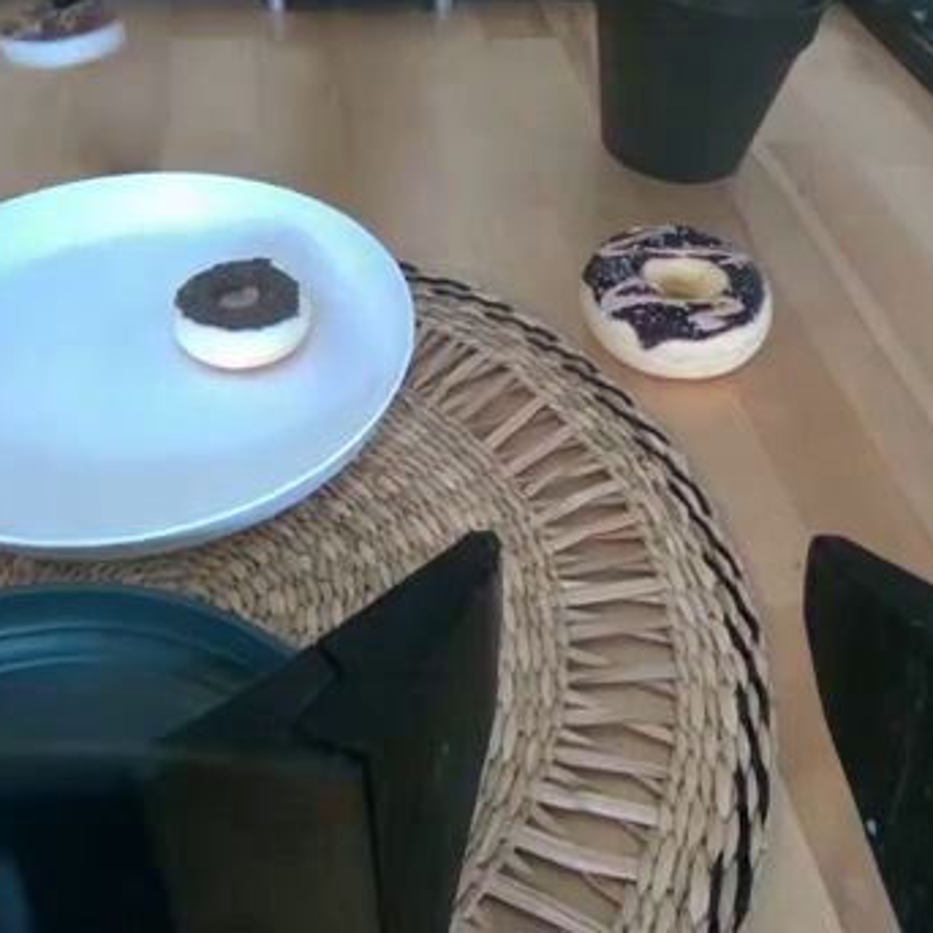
- the dark-iced donut located at [243, 311] physical width: 48 millimetres
- spatial distance the white plate located at [31, 425] to the black plate located at [39, 665]: 110 millimetres
